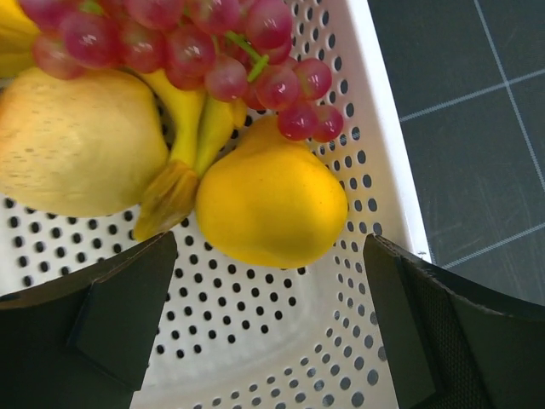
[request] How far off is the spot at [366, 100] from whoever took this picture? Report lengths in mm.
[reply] Approximately 145 mm.
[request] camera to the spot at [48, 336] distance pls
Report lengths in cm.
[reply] Close to 6.7 cm.
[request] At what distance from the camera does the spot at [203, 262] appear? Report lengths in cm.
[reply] About 20.5 cm from the camera.
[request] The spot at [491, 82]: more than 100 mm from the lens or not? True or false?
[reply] true
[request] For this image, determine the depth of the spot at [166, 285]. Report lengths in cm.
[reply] I'd say 14.0 cm.
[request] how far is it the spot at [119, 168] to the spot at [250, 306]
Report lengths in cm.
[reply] They're about 11.4 cm apart.
